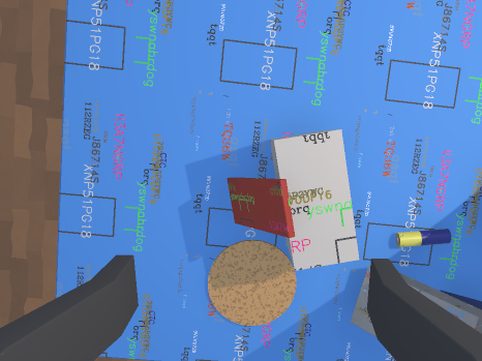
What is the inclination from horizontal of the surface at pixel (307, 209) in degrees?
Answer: 0
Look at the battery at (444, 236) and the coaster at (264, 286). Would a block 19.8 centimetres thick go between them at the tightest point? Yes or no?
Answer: No
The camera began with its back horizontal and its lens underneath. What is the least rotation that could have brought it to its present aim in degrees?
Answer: 6
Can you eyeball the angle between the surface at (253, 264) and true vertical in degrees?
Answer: 90
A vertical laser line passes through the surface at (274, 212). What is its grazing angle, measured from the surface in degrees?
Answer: 25
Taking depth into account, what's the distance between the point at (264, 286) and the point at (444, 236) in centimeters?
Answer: 17.9
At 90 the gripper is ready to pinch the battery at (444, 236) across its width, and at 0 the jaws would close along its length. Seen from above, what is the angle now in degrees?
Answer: 5
